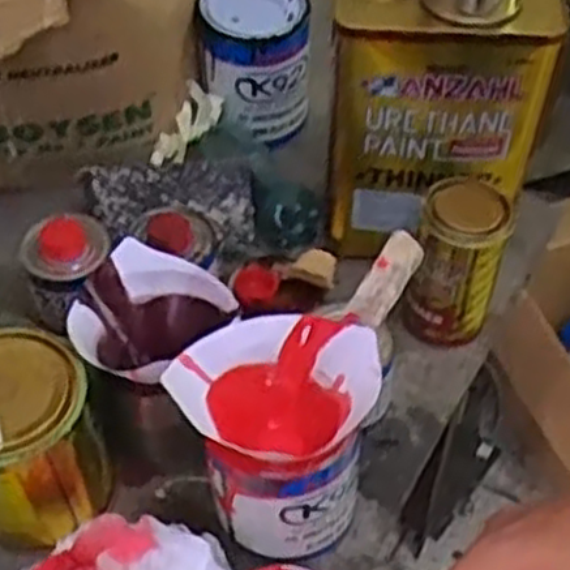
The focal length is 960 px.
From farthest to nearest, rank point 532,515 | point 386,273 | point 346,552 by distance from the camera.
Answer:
point 346,552, point 386,273, point 532,515

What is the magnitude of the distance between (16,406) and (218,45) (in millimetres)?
421

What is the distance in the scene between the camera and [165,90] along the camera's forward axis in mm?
898

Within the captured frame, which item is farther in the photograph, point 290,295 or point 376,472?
point 290,295

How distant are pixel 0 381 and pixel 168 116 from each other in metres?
0.369

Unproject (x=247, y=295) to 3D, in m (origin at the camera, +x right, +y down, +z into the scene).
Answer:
(-0.032, 0.009, 0.828)

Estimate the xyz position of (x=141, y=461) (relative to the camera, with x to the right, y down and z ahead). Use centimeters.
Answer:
(-11.1, 13.6, 74.1)

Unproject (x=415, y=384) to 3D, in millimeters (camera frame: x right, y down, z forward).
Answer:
(106, 81, 778)

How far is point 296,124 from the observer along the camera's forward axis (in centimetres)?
97.5

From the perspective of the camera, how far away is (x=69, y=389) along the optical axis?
25.14 inches

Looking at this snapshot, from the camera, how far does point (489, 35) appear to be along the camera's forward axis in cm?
69.5

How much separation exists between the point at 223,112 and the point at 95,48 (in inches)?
6.55

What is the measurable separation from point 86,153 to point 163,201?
0.107 meters

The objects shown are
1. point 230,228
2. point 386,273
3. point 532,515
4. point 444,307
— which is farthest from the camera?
point 230,228

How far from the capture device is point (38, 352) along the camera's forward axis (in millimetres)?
647

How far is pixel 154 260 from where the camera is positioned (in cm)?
70.7

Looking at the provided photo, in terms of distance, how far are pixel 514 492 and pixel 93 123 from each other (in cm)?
96.7

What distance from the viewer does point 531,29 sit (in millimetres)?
689

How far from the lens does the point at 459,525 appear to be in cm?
146.4

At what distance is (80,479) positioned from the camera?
68.4cm

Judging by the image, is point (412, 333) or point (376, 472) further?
point (412, 333)

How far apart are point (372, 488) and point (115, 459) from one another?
199mm

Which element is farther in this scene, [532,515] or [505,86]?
[505,86]
